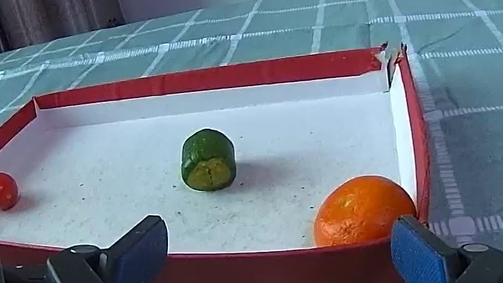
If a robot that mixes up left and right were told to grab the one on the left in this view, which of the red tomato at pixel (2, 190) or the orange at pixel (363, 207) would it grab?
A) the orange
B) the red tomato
A
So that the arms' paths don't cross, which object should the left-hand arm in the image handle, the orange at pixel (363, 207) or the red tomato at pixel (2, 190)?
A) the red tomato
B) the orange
A
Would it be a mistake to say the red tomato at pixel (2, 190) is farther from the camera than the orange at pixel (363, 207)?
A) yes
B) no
B
